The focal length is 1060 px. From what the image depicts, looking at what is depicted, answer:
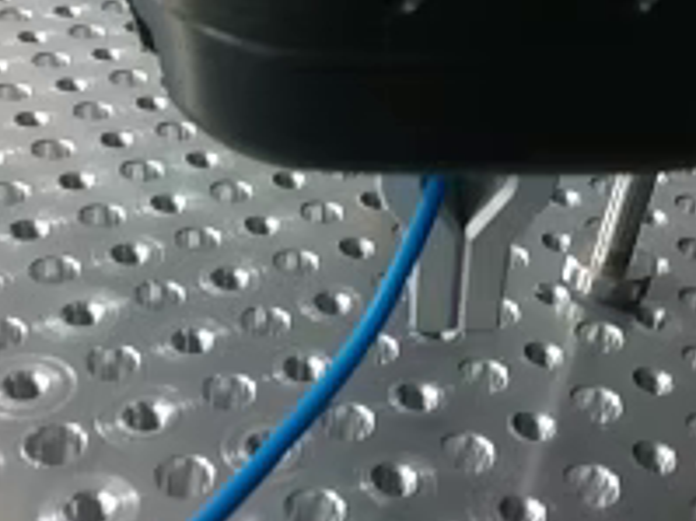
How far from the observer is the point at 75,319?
0.613 feet

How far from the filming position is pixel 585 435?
0.578ft

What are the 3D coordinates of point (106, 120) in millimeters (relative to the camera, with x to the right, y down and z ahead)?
(-55, -32, 245)

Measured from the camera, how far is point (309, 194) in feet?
0.748

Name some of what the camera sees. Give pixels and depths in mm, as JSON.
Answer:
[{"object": "thin post", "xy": [620, 232], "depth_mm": 206}]

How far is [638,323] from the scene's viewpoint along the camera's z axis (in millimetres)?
205

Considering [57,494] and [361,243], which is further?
[361,243]

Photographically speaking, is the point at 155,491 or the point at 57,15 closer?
the point at 155,491

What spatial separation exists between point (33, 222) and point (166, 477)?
72 mm

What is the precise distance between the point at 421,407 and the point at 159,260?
0.059 metres

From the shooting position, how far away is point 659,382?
19.3 cm

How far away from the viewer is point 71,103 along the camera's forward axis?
0.818 feet

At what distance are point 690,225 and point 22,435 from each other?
0.152 meters

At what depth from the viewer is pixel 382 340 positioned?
19.1 cm

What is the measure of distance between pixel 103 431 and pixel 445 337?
2.51 inches

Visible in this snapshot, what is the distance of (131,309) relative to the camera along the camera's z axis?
0.189m

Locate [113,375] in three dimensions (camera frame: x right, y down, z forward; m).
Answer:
(-0.038, 0.019, 0.176)

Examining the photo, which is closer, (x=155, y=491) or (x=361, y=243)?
(x=155, y=491)
